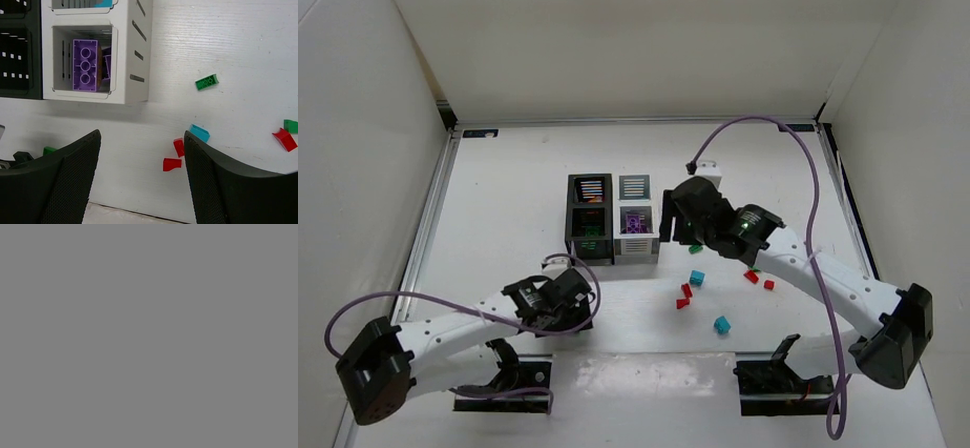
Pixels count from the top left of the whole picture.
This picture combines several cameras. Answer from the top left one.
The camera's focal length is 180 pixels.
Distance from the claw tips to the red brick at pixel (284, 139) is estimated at 24.8 cm.
